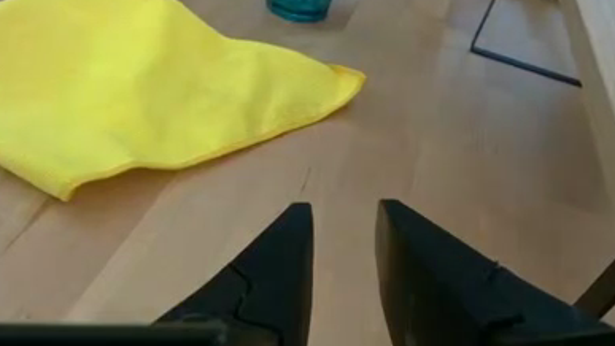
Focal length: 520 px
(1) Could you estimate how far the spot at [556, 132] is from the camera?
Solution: 0.444 m
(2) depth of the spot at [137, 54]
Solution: 0.360 m
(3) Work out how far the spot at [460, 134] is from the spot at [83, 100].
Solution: 0.282 m
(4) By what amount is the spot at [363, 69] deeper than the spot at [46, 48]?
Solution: 0.109 m
